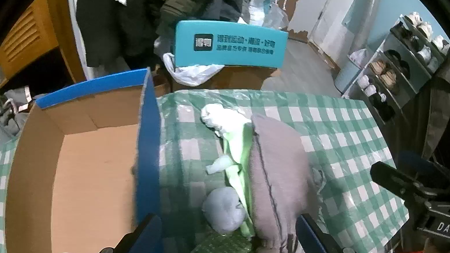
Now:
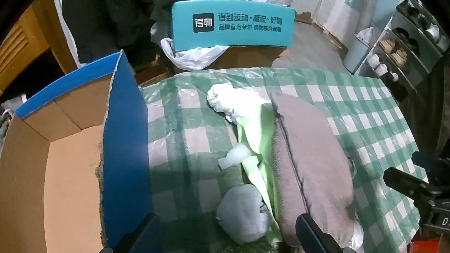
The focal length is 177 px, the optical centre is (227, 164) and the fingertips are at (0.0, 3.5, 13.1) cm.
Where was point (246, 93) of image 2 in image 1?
[233, 113]
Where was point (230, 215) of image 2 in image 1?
[213, 210]
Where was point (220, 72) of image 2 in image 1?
[214, 92]
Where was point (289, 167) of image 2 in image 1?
[261, 174]
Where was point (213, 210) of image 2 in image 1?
[199, 206]
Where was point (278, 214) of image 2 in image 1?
[252, 211]
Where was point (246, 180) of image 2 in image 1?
[227, 183]
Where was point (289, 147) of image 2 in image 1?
[262, 159]
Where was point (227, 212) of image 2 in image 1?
[210, 208]
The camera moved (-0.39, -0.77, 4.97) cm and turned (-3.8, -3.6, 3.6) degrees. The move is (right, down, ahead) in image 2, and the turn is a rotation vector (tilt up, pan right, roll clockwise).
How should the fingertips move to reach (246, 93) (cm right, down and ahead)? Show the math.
In image 1: (233, 113)
Lens distortion: small
Without the rotation = (233, 113) rotated by (3.8, 3.6, -3.6) degrees = (241, 99)
Disparity in y = 99 − 93 = 6 px, too small to triangulate
Estimated depth ≈ 21.5 cm
Right of the camera ≈ 2.4 cm
Down from the camera ≈ -9.3 cm
From the fingertips = (right, down, depth) − fingertips = (2.4, -9.3, 21.5) − (0.0, 3.5, 13.1) = (2.4, -12.8, 8.4) cm
Would the fingertips close on that exact spot? no
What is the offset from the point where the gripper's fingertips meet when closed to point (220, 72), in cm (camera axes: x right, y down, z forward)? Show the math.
In image 1: (214, 92)
Lens distortion: too large to triangulate
Estimated depth ≈ 25.8 cm
Right of the camera ≈ -1.1 cm
Down from the camera ≈ -14.9 cm
From the fingertips = (right, down, depth) − fingertips = (-1.1, -14.9, 25.8) − (0.0, 3.5, 13.1) = (-1.1, -18.4, 12.7) cm
Would the fingertips close on that exact spot? no
